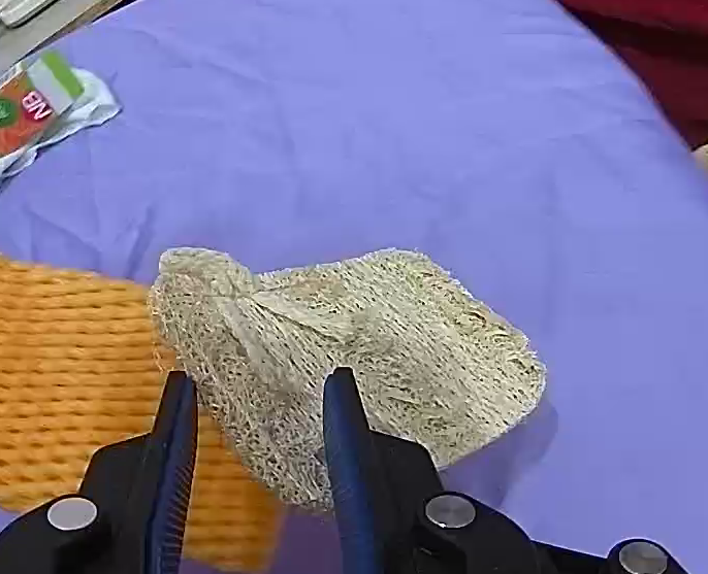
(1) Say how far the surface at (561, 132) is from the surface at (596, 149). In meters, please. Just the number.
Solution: 0.018
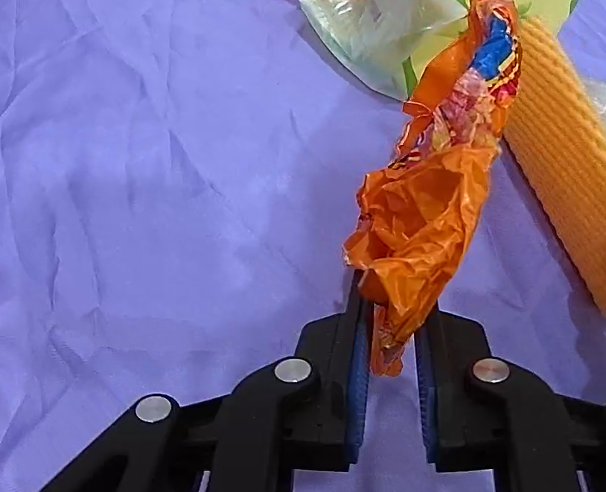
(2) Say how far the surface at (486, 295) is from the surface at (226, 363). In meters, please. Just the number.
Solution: 0.108
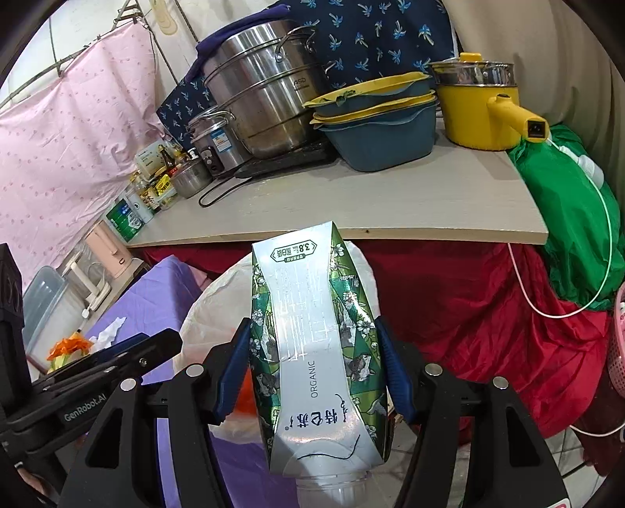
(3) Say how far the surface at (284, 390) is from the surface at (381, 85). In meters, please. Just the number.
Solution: 0.541
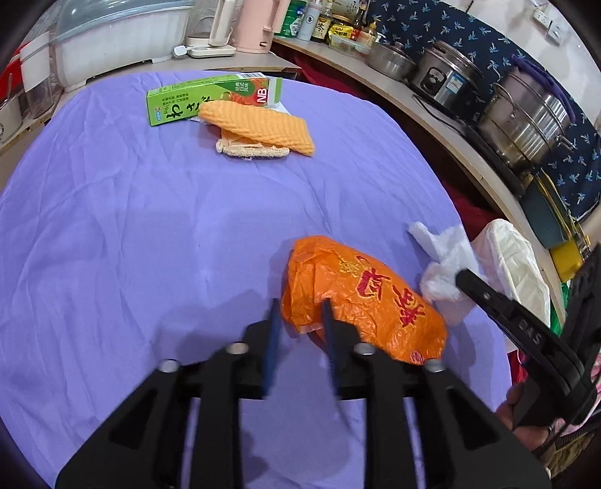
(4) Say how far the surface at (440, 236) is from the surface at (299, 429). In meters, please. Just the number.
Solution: 0.205
